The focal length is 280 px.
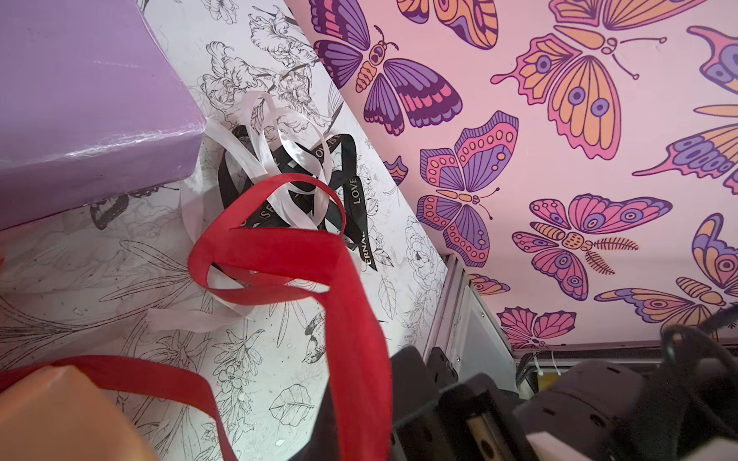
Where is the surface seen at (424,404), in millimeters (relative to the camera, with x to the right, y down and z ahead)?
(21, 62, 113)

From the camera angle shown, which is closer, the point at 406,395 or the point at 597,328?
the point at 406,395

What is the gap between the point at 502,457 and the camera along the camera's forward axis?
0.116 metres

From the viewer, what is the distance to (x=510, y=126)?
0.458 m

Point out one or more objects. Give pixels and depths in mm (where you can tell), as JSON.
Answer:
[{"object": "pale ribbon", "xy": [266, 152], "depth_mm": 319}, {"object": "black lettered ribbon", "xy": [346, 178], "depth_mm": 417}, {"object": "red ribbon", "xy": [353, 320]}, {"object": "lilac box", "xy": [59, 91], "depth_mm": 146}]

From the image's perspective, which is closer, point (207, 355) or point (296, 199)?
point (207, 355)

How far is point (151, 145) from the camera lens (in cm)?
17.9

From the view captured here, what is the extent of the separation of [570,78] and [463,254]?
33.8 cm

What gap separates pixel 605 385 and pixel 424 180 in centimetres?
43.7

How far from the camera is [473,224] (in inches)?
22.72

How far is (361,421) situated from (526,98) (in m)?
0.486

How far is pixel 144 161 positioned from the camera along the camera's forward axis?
0.191m

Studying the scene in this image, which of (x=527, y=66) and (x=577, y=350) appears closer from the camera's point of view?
(x=527, y=66)

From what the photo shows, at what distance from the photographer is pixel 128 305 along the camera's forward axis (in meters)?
0.206

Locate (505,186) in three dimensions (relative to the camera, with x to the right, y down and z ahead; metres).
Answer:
(0.237, -0.074, 0.511)

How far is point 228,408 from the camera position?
24.0cm

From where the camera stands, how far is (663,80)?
36.6 cm

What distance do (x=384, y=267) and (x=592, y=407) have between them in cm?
31.0
